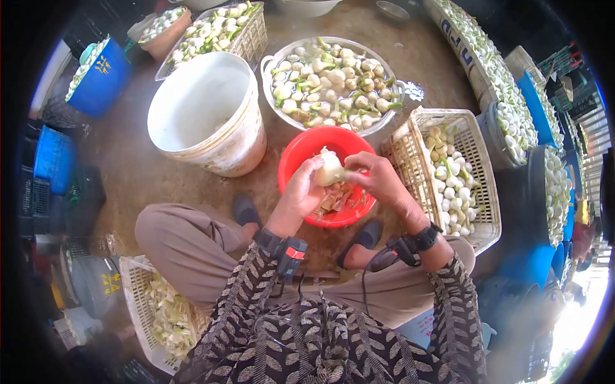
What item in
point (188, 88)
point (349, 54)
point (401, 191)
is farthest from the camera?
point (349, 54)

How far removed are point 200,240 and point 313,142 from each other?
1.282 ft

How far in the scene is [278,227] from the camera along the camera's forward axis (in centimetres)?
34.6

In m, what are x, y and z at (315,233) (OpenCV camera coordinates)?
(-0.007, 0.132, 0.745)

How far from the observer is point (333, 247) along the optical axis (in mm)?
754

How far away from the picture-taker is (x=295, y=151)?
536 mm

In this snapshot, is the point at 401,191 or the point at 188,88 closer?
the point at 401,191

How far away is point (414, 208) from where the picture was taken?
30.8 centimetres

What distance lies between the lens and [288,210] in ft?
1.13

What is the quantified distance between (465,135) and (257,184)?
0.90 m

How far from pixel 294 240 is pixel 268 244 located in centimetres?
4.9

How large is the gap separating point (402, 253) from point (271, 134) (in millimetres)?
710

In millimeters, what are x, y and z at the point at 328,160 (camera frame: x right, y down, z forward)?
(21, -71, 359)

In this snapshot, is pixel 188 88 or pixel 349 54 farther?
pixel 349 54

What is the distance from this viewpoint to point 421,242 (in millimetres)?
305

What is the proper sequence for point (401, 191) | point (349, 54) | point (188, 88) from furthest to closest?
point (349, 54) > point (188, 88) > point (401, 191)

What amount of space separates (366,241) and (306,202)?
0.44m

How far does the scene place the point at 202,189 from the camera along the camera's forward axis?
72.5cm

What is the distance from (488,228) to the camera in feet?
1.95

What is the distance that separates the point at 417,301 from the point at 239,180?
72.9 centimetres

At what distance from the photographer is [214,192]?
0.72 metres

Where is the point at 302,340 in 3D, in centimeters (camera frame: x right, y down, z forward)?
(-2.1, 19.3, 21.7)
